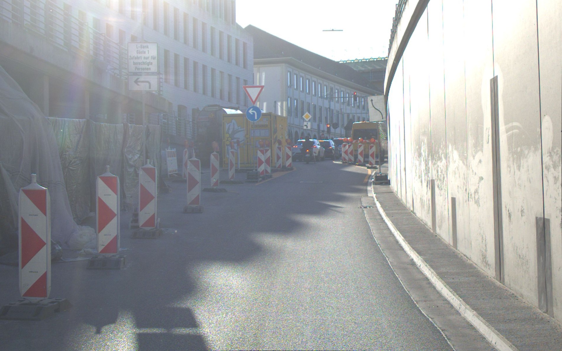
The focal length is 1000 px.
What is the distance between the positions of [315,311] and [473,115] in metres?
4.08

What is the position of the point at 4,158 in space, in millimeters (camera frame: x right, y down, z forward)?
(-3822, -179, 13955)

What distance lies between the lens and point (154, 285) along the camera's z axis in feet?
37.1

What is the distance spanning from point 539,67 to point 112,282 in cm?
546

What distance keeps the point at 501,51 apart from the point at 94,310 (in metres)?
4.97

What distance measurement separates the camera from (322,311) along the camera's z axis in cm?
976

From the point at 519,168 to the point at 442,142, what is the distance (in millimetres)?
6269

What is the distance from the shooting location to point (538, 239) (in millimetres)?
9116

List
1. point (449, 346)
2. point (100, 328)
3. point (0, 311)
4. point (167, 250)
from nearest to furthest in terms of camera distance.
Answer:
point (449, 346) < point (100, 328) < point (0, 311) < point (167, 250)

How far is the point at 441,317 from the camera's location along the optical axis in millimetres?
9403

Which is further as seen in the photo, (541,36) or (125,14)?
(125,14)

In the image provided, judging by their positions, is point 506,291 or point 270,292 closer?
point 506,291

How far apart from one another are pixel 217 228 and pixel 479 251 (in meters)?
7.04

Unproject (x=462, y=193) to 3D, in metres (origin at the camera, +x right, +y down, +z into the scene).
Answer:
(2.54, 0.29, 13.94)

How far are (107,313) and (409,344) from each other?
3004 mm

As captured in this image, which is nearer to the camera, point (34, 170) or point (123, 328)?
point (123, 328)

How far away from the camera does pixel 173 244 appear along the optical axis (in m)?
15.8

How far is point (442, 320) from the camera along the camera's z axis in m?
9.20

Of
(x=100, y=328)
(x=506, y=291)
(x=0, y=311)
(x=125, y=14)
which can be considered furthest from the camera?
(x=125, y=14)

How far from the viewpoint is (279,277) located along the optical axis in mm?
12121

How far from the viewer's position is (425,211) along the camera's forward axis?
19482mm

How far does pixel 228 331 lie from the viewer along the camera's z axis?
864cm

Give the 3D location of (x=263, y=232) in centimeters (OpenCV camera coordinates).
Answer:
(-28, 107, 1791)
